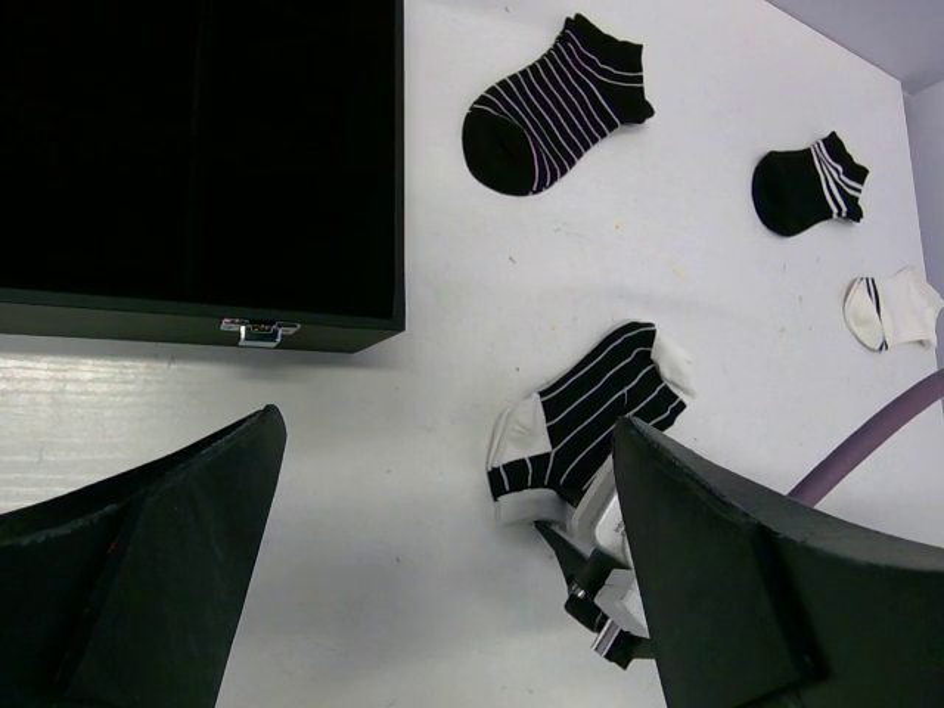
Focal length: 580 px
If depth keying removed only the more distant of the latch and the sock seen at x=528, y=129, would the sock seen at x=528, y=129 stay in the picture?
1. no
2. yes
1.
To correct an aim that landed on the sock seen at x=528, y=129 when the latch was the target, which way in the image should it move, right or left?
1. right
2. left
2.
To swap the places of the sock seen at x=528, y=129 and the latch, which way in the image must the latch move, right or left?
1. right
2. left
1.
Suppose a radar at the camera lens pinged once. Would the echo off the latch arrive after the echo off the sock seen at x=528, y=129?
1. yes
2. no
2.
